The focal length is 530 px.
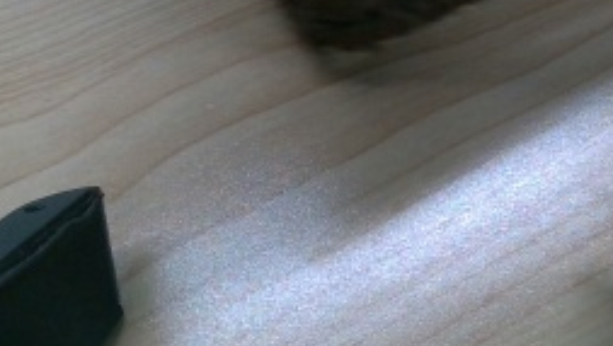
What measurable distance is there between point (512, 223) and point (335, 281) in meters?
0.037

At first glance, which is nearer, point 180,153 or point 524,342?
point 524,342

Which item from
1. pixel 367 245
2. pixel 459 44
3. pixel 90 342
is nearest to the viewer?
pixel 90 342

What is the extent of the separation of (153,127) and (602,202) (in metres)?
0.095

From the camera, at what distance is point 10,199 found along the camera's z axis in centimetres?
11.0

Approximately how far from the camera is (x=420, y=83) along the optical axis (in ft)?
0.389

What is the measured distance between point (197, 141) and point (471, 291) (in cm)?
6.4

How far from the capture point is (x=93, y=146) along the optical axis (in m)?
0.114

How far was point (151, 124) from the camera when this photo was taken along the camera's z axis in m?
0.116

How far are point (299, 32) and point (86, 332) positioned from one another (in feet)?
0.263

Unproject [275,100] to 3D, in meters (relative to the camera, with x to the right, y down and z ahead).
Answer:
(-0.007, -0.016, 0.118)

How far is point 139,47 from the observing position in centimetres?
12.6

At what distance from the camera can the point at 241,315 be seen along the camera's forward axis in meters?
0.097

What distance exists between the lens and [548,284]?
0.097 m

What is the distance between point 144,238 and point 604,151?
0.097 metres

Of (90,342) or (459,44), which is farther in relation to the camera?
(459,44)

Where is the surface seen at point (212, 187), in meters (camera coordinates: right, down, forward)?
(-0.019, 0.003, 0.109)

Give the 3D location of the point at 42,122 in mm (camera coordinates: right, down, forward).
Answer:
(-57, -11, 118)

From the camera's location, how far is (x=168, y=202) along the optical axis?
108mm

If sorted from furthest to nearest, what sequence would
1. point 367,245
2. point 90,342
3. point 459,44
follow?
point 459,44, point 367,245, point 90,342

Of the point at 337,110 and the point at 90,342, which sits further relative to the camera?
the point at 337,110

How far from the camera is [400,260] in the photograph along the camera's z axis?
0.100 metres

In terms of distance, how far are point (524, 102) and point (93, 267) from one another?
0.093 metres
